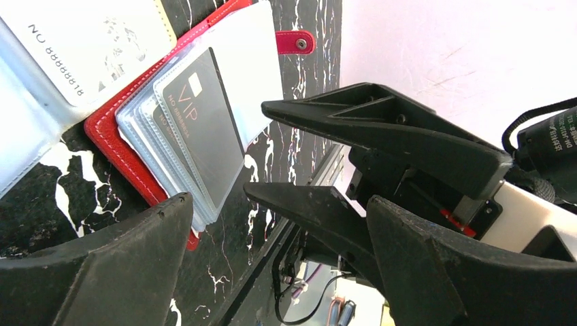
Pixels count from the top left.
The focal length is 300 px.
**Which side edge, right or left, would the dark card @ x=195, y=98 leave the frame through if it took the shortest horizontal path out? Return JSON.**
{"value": "left"}

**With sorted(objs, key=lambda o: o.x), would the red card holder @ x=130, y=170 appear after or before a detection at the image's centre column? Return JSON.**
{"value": "before"}

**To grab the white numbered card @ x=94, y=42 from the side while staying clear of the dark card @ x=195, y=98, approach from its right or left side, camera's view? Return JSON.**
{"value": "left"}

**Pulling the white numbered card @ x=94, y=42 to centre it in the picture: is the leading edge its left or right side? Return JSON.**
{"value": "right"}

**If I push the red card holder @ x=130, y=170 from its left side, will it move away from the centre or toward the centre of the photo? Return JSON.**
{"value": "toward the centre"}

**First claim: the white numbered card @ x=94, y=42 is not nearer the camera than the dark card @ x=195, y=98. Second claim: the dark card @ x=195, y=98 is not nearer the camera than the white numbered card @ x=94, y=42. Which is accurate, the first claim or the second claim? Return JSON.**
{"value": "the second claim"}

